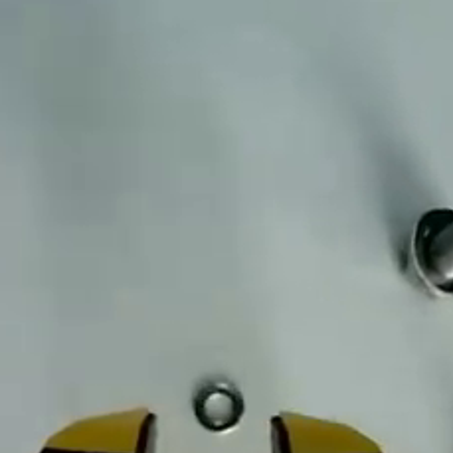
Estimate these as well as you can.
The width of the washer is 19 mm.
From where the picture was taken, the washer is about 148 mm away.
